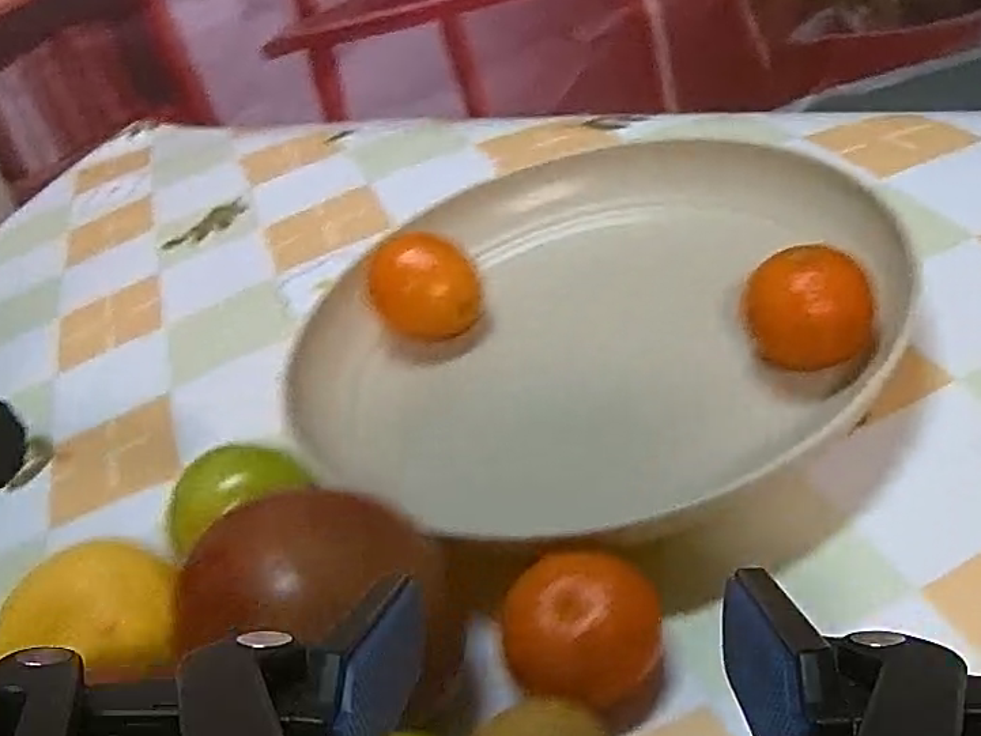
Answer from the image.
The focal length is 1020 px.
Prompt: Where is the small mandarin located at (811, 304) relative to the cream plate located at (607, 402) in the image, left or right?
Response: Right

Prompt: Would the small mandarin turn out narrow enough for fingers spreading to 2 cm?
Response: No

